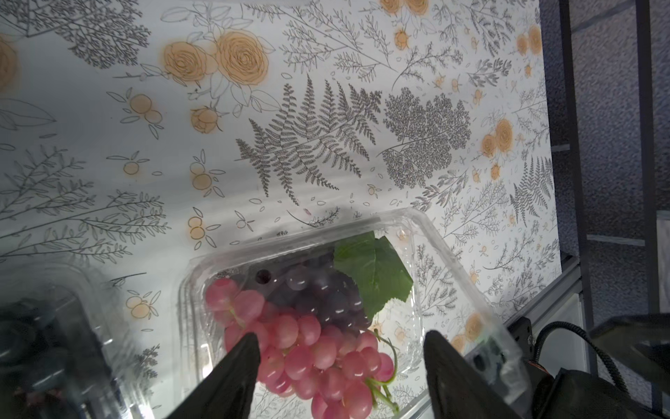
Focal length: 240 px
Figure out the distance from the fingertips to the red-grape clamshell located at (449, 261).

10.2 in

